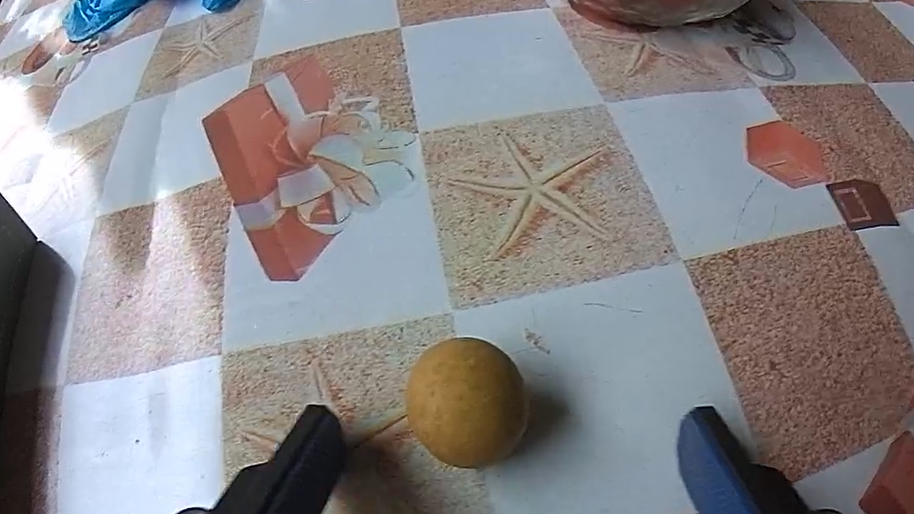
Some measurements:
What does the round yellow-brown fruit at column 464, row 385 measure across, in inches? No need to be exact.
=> About 1 inch
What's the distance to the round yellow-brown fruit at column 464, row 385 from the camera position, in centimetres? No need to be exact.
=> About 10 centimetres
